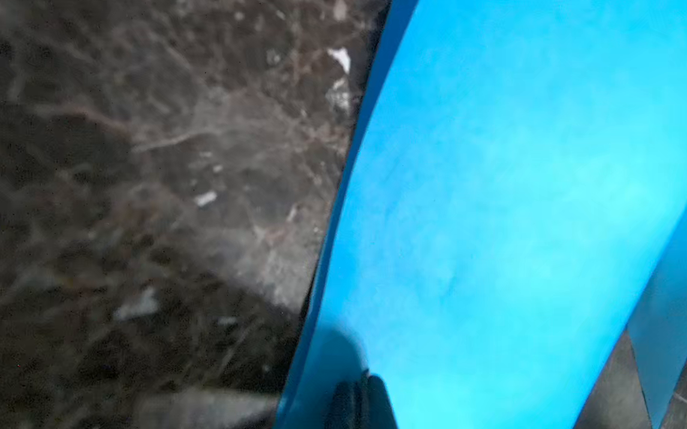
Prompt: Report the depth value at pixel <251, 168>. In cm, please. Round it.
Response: Estimated at 7 cm.

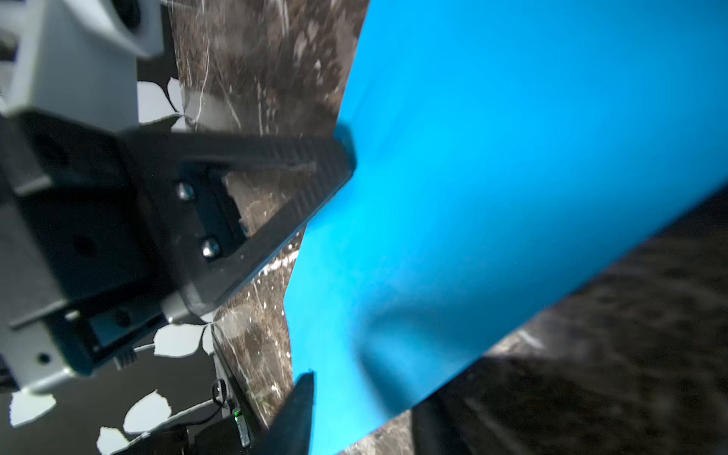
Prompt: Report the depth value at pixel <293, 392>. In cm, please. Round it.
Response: Estimated at 8 cm.

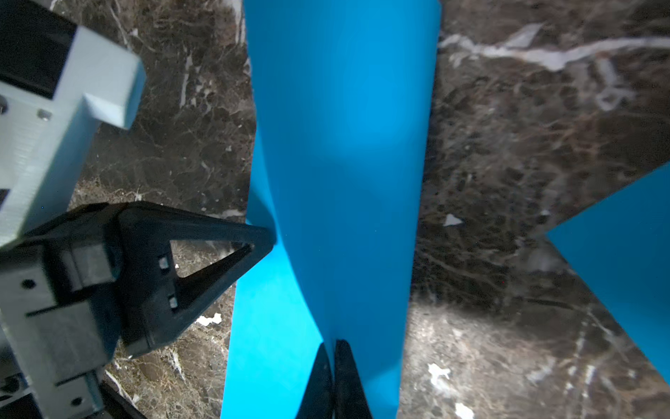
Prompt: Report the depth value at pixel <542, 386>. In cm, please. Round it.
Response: Estimated at 12 cm.

